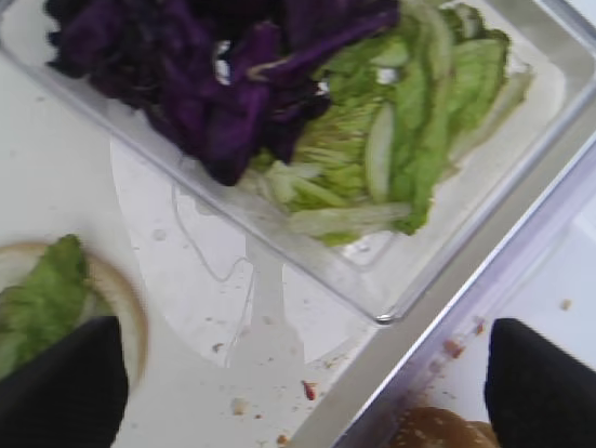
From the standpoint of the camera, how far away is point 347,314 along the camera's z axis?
265mm

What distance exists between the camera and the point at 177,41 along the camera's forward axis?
0.20 metres

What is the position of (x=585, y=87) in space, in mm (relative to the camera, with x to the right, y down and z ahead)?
(128, -61, 234)

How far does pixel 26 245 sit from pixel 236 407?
0.13m

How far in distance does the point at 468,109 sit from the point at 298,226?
0.291 ft

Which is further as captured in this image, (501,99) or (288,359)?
(288,359)

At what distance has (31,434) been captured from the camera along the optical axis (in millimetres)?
85

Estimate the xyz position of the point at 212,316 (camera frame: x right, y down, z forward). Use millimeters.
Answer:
(-42, 45, 261)

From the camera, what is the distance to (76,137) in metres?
0.24

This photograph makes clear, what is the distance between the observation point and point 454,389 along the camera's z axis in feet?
0.91

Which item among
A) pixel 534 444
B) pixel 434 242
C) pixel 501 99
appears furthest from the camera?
pixel 434 242

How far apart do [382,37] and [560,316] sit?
16.9cm

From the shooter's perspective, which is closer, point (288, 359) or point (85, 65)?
point (85, 65)

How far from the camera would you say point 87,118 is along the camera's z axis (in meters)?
0.24

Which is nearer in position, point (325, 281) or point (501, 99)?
point (501, 99)

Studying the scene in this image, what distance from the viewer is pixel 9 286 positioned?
0.24 m

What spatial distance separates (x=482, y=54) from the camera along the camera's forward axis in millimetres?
220

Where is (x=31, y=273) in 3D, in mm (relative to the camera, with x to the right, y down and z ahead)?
(-107, 20, 216)

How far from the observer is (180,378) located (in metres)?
0.27

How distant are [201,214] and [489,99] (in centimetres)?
13.9

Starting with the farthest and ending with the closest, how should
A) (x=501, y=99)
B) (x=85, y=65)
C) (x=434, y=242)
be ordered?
(x=434, y=242) > (x=501, y=99) > (x=85, y=65)

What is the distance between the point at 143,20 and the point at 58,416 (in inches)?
6.09

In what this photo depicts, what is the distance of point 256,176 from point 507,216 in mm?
124
